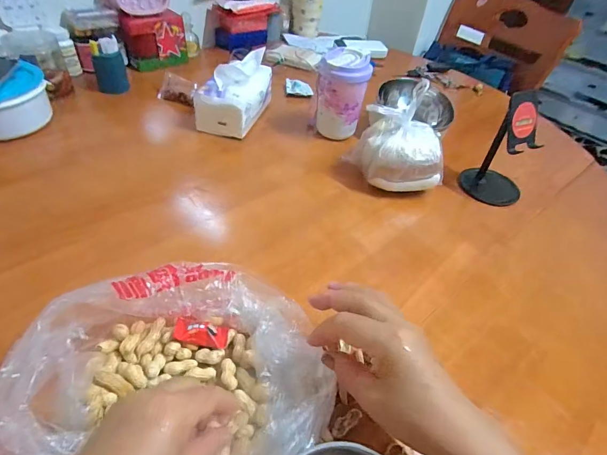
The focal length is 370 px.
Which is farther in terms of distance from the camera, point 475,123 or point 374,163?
point 475,123

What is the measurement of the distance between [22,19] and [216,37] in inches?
17.42

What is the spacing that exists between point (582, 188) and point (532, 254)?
0.244 metres

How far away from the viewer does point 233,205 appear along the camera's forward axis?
536 millimetres

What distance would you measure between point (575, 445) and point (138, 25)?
1.011 m

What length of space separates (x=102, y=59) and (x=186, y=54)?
229 millimetres

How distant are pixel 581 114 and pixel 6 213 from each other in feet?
8.767

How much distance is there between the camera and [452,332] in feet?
1.358

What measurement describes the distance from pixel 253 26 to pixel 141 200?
69.7cm

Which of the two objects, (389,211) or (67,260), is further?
(389,211)

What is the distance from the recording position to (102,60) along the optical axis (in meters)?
0.715

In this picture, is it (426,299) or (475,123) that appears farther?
(475,123)

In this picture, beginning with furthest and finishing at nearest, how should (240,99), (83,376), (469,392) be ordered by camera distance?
(240,99) > (469,392) > (83,376)

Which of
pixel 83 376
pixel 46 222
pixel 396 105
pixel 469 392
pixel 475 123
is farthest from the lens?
pixel 475 123

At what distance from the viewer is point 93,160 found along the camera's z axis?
0.613 metres

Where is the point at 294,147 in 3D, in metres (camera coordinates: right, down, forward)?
(-0.017, -0.151, 0.686)

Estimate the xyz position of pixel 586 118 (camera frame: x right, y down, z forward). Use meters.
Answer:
(1.631, -0.627, 2.113)

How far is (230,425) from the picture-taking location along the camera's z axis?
0.302 m

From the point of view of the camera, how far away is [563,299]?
1.519 ft

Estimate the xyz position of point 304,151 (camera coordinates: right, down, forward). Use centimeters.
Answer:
(0.1, -13.9, 67.2)

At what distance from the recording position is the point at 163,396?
24.1 centimetres

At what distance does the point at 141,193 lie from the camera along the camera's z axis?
56.3 cm

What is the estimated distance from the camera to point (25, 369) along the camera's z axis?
0.906 ft
